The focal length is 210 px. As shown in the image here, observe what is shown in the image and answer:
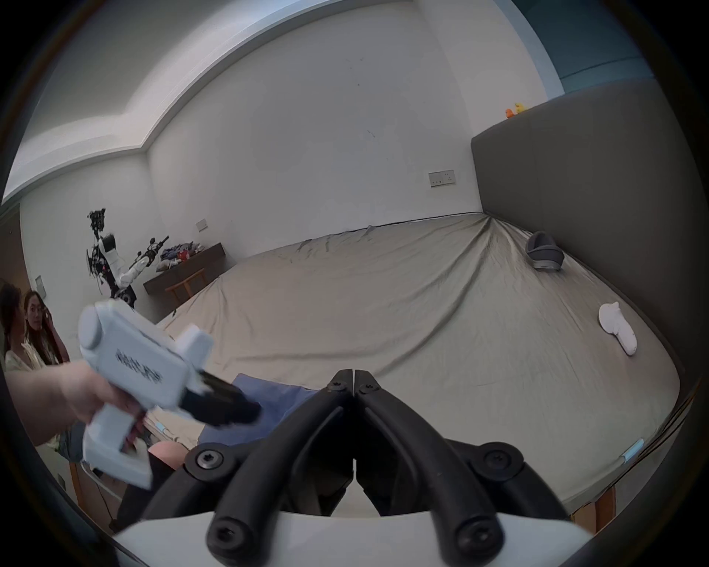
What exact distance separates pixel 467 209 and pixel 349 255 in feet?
3.044

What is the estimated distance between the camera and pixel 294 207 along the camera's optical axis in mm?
1506

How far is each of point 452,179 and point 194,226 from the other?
2.453 metres

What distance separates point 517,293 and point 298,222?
59.41 inches

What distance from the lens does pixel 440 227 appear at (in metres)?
1.025

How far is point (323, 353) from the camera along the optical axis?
41.6 centimetres

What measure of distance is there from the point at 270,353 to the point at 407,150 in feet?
4.517

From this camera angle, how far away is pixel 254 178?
56.79 inches

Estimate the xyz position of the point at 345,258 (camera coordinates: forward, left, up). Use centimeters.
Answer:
(95.6, 4.2, 11.7)

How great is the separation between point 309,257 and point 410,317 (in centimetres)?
82.5

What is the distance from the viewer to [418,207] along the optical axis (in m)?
1.338

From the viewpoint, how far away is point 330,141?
123.2cm

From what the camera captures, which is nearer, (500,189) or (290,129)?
(500,189)

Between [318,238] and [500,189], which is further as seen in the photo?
[318,238]

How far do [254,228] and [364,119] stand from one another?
4.064ft

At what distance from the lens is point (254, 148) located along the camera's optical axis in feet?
4.345

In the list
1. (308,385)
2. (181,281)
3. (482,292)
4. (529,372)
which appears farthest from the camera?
(181,281)

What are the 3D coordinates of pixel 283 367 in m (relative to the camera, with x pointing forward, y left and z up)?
(0.404, 0.151, -0.177)

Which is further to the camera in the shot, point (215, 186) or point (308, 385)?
point (215, 186)

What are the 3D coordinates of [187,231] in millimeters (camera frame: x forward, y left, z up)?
(1826, 1893, 593)

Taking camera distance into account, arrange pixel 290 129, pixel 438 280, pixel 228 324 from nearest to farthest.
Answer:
pixel 438 280 < pixel 228 324 < pixel 290 129

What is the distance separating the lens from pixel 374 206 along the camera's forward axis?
1.400 metres

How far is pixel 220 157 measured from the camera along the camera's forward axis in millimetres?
1387
